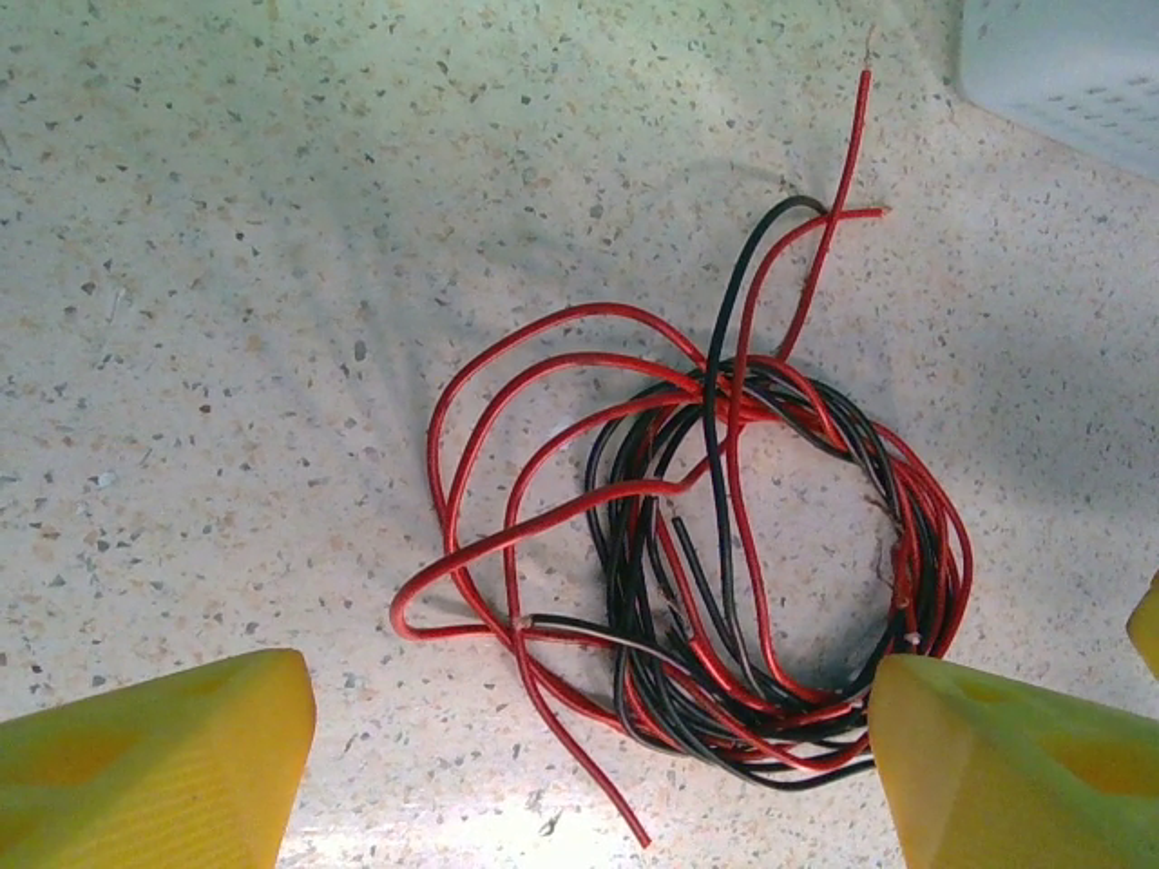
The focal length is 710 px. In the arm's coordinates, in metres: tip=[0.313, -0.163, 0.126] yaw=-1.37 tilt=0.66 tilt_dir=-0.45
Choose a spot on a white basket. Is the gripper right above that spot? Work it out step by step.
White basket: at (1069, 67)
Where the gripper would land: (424, 576)
Error right in the picture ≈ 0.204 m
Error up in the picture ≈ 0.164 m
Picture right, in the arm's axes = (cos(yaw), sin(yaw)) = (cos(-1.37), sin(-1.37)) = (0.199, -0.980)
Picture up, in the arm's axes = (-sin(yaw), cos(yaw)) = (0.980, 0.199)
Move = error right × picture right + error up × picture up = 0.204 × (0.199, -0.980) + 0.164 × (0.980, 0.199) = (0.201, -0.167) m
Goal = tip + move = (0.313, -0.163) + (0.201, -0.167) = (0.514, -0.330) m
Distance to move = √(0.201² + (-0.167)²) = 0.261 m
Lined up (within 0.02 m)? 0.261 ≥ 0.02, so no
